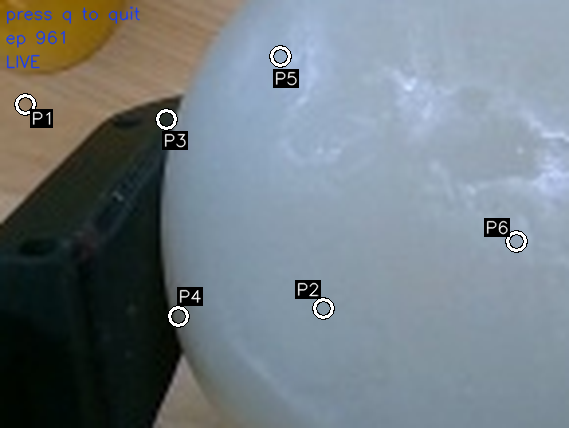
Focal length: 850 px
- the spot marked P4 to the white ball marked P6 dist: 0.032 meters
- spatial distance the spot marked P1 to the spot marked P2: 0.116 meters
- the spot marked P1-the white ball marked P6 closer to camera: the white ball marked P6
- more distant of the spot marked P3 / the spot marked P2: the spot marked P3
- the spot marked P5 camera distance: 0.077 meters
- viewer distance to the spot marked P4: 0.081 meters
